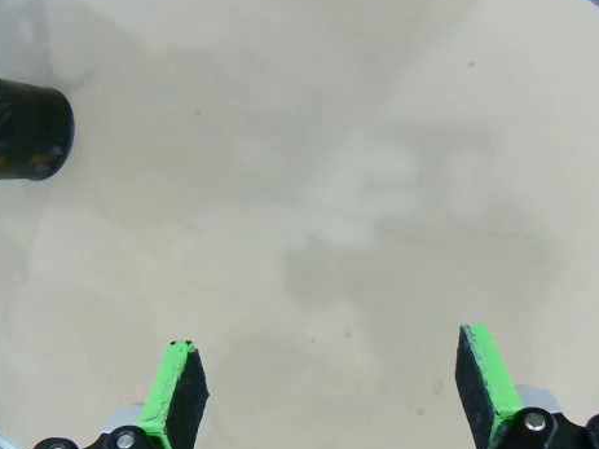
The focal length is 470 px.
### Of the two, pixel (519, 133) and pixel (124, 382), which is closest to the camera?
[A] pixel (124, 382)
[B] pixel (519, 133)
[B] pixel (519, 133)

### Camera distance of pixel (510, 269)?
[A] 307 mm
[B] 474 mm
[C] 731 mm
[A] 307 mm

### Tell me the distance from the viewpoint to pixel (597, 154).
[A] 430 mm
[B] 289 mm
[B] 289 mm

